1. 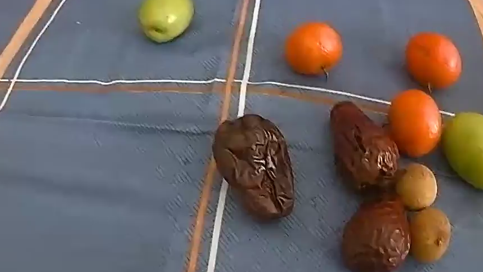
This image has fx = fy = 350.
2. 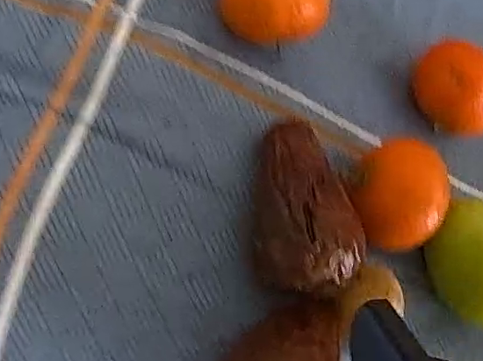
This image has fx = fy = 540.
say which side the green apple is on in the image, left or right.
Right
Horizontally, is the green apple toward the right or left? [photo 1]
Left
